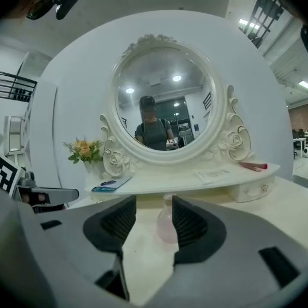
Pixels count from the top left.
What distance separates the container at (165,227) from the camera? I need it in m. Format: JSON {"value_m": 0.170}
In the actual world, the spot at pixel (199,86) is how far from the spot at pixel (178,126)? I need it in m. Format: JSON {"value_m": 0.206}
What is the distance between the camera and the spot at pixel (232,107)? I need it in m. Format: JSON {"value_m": 0.263}
